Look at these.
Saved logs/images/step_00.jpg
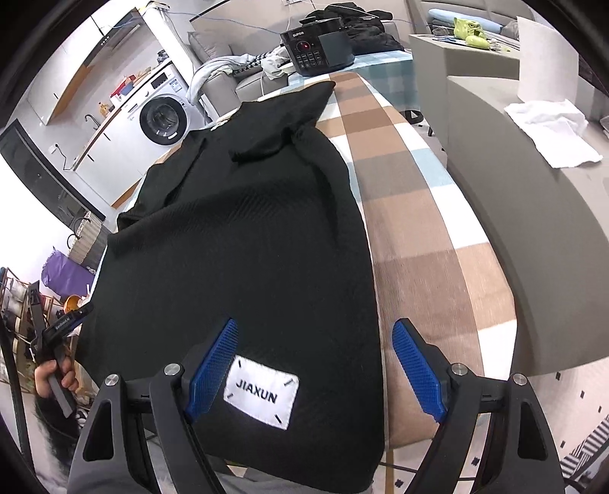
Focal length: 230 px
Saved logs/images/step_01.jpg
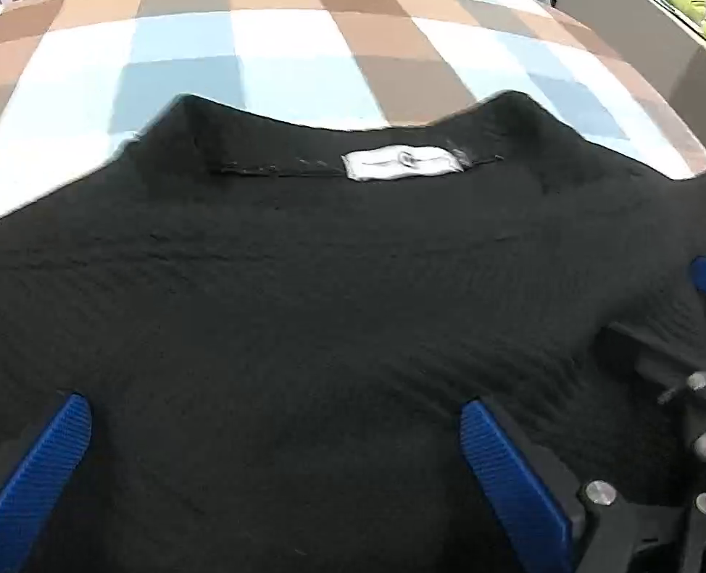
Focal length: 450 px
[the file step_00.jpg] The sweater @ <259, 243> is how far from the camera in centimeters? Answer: I'd say 20.7 cm.
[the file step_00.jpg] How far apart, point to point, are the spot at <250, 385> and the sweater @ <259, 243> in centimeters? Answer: It comes to 12.3 cm.
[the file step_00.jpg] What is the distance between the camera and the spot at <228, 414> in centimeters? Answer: Estimated at 13.5 cm.
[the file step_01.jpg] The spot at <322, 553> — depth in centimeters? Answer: Roughly 10.5 cm from the viewpoint.
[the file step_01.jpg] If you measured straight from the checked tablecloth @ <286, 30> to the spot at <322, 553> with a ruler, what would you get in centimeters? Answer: Roughly 29.8 cm in a straight line.
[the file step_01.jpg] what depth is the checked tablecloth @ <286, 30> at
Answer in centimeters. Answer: About 26.8 cm from the camera.
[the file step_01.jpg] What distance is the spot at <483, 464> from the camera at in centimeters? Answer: Roughly 10.6 cm from the viewpoint.
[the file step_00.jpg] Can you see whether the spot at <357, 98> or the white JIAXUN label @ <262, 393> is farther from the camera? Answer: Farther: the spot at <357, 98>
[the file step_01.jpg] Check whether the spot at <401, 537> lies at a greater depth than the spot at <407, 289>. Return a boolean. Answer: False
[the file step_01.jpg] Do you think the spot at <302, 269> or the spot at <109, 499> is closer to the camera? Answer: The spot at <109, 499> is the nearer one.
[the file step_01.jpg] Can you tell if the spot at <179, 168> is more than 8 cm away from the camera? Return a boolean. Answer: True
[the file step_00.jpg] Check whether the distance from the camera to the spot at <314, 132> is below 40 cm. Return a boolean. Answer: True
